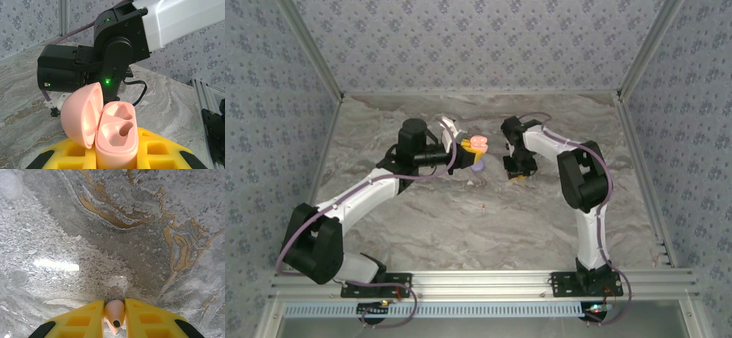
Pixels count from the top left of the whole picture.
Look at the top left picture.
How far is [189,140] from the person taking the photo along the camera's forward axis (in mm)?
399

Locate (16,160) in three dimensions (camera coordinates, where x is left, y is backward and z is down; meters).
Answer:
(0.194, -0.271, 0.150)

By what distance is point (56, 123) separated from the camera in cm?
35.0

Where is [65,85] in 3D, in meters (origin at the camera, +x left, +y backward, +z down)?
(0.071, -0.201, 0.001)

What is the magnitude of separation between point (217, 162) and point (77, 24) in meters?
0.800

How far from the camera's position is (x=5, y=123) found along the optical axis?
0.320 meters

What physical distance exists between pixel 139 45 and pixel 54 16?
0.675 m

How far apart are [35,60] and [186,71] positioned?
2.220ft

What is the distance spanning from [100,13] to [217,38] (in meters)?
0.531

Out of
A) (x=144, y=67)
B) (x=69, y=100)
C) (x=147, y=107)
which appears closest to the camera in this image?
(x=69, y=100)

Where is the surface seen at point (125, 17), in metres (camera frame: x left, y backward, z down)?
(-0.012, -0.154, -0.076)

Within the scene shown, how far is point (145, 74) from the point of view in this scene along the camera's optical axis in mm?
619

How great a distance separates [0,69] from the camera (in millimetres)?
445

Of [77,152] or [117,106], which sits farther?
[117,106]

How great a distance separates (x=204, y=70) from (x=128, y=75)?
0.606 meters

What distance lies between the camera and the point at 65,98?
0.291m

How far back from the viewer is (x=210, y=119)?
0.479 meters

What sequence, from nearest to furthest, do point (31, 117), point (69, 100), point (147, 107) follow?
point (69, 100)
point (31, 117)
point (147, 107)

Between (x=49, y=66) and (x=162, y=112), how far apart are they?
39.1cm

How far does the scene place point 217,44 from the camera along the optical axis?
0.577 m

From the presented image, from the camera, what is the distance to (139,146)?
6.5cm

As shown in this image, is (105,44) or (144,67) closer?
(105,44)

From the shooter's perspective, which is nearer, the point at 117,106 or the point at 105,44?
the point at 117,106
